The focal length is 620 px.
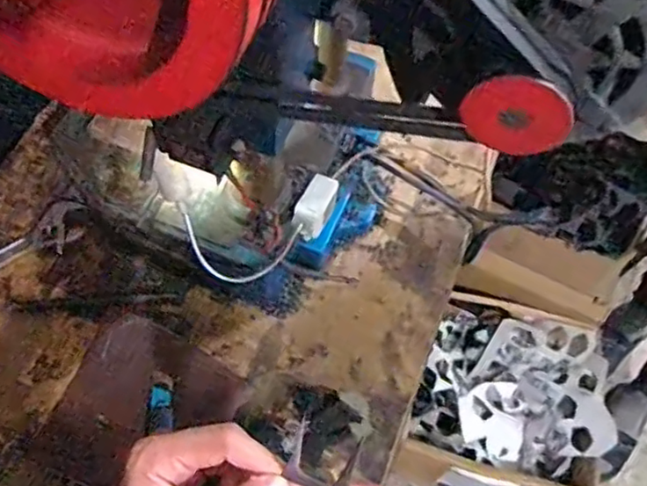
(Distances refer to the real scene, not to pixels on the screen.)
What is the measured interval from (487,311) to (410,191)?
666 mm

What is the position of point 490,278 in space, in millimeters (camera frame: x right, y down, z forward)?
(355, 78, 1398)

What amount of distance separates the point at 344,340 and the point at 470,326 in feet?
2.463

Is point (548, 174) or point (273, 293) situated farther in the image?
point (548, 174)

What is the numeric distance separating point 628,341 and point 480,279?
39.4 cm

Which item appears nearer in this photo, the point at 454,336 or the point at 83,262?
the point at 83,262

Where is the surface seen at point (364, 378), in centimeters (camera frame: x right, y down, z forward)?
(4.2, 14.7, 67.7)

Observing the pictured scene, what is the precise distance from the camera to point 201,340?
682mm

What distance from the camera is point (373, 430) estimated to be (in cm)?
65.0

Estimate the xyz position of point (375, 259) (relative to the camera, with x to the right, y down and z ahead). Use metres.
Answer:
(0.059, 0.021, 0.750)

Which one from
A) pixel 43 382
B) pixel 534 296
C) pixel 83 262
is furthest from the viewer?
pixel 534 296

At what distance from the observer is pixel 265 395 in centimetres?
66.1

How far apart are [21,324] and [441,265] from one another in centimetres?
50.0

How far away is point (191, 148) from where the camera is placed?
49.6 centimetres

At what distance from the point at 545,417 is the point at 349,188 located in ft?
2.652

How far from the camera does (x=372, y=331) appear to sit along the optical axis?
0.705 m

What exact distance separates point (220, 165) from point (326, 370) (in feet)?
0.913

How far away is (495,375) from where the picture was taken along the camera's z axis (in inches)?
52.17

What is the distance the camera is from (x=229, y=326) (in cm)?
69.4

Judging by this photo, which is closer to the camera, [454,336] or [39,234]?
[39,234]

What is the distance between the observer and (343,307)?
0.716 metres

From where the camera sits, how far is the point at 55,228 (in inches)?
28.53

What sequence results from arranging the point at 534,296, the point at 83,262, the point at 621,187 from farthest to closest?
the point at 534,296 > the point at 621,187 > the point at 83,262
